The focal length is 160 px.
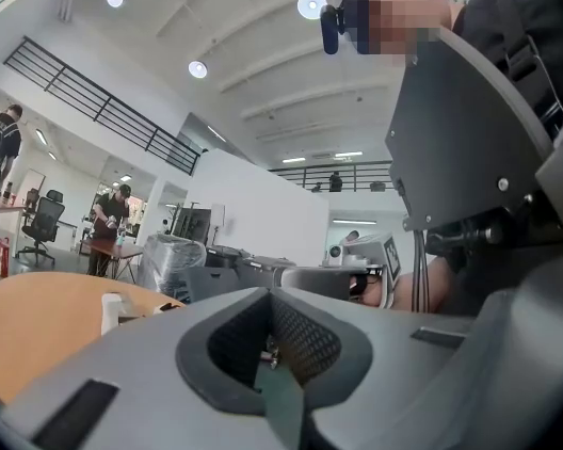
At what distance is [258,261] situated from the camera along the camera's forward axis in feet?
7.861

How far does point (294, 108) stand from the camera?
6.442 metres

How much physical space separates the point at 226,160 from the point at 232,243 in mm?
3049

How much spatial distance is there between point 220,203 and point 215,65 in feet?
19.325

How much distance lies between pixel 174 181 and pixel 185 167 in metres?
0.908

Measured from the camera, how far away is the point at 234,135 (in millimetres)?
7624

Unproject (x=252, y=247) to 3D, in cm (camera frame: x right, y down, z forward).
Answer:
(-72.2, 57.8, 396.0)

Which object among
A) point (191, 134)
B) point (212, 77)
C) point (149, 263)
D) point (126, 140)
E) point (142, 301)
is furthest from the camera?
point (191, 134)

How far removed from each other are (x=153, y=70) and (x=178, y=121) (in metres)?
2.433

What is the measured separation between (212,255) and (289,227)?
68.77 inches

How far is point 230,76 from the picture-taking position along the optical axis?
4940mm

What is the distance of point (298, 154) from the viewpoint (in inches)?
390.89

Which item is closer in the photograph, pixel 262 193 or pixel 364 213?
pixel 262 193

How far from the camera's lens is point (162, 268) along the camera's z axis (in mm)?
1804

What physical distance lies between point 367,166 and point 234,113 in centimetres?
714.3

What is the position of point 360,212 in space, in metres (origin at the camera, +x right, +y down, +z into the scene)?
(2.727, -0.373, 5.244)

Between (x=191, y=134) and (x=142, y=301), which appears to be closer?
(x=142, y=301)

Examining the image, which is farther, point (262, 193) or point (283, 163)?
point (283, 163)

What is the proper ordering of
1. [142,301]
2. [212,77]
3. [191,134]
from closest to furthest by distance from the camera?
[142,301] → [212,77] → [191,134]

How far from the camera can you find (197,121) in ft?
21.251

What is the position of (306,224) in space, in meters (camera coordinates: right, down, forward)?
(0.549, -0.007, 3.517)

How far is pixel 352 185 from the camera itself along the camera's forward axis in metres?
5.490

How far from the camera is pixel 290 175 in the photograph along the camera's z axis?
22.274 feet
